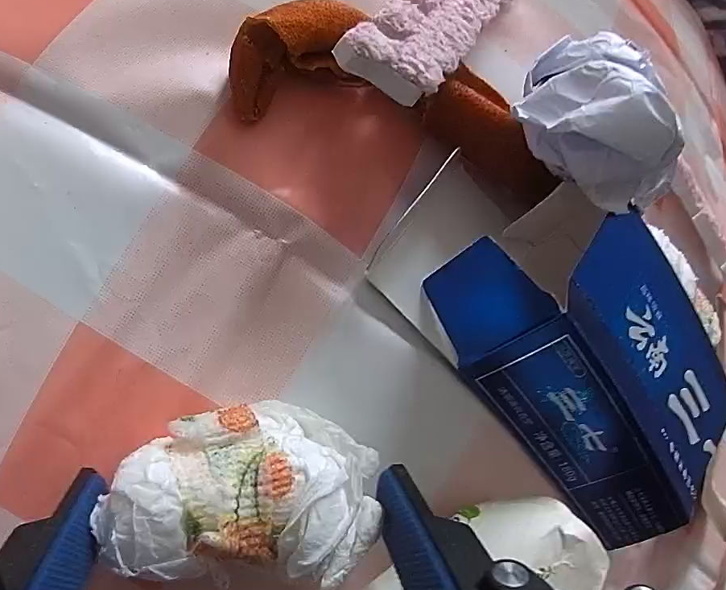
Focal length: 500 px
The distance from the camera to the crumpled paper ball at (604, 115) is 10.1 cm.
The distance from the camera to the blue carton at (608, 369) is 12.4 cm.
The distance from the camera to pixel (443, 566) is 7.8 cm.
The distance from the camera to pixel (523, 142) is 13.7 cm.
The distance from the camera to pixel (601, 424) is 13.2 cm.
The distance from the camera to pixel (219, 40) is 13.1 cm.
